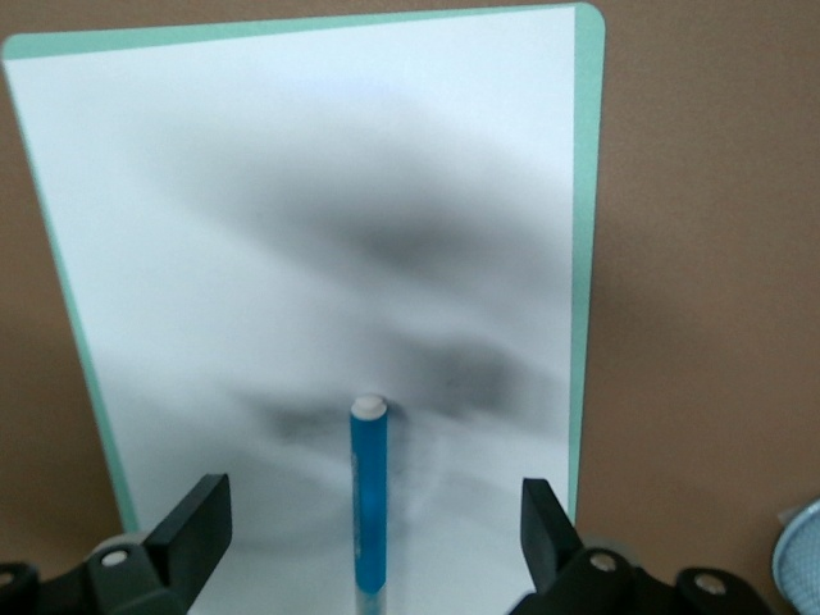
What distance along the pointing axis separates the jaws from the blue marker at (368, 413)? 0.050 m
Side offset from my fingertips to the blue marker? 0.008 m to the left
